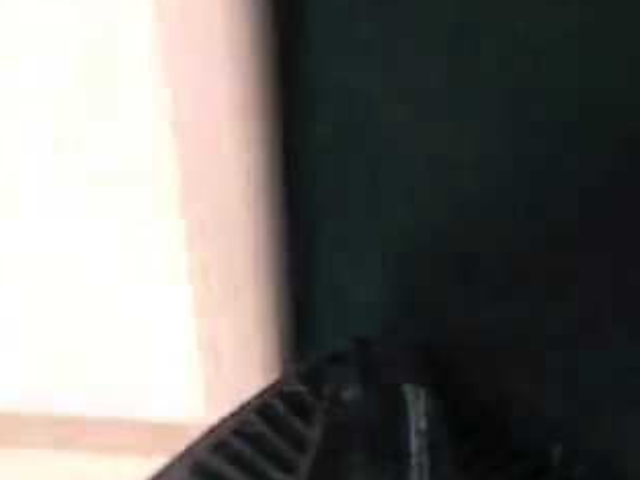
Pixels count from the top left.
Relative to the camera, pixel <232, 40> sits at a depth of 11 cm.
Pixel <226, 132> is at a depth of 11 cm.
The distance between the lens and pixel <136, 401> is 14 cm.
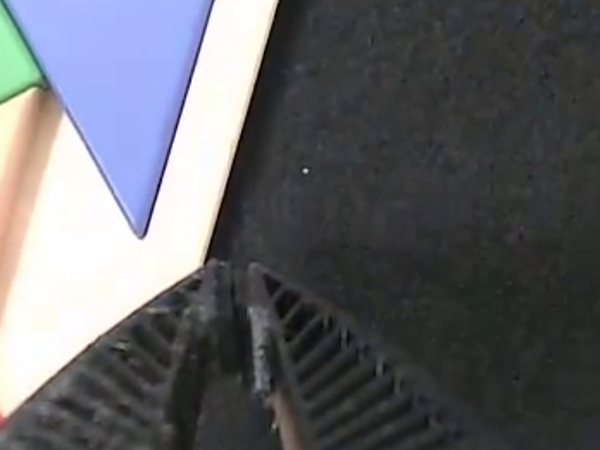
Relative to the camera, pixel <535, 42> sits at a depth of 15 cm.
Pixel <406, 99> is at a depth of 15 cm.
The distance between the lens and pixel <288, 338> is 12 cm.
